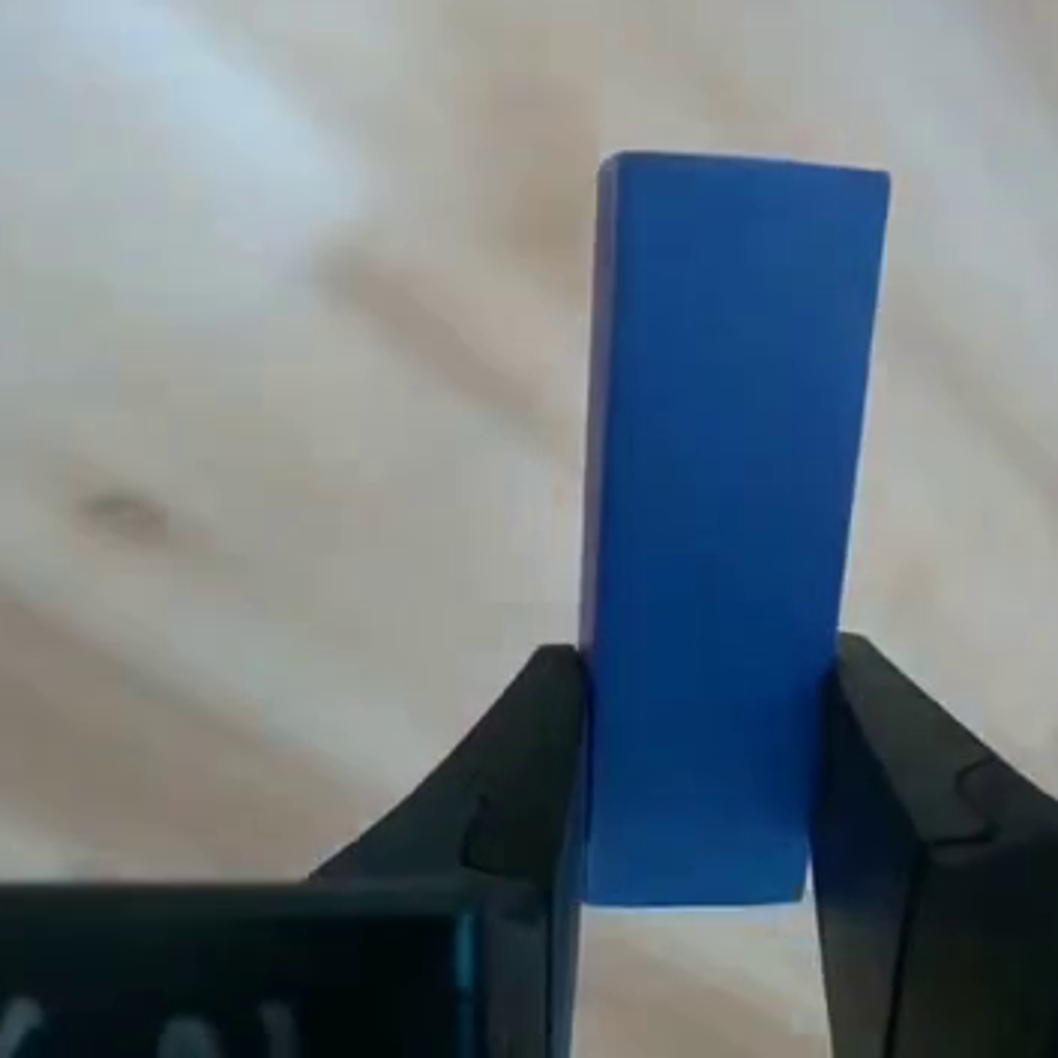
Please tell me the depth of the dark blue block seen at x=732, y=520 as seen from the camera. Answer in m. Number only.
0.090
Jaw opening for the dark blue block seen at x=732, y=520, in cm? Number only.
2.4
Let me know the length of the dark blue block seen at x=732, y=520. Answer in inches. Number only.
2.8
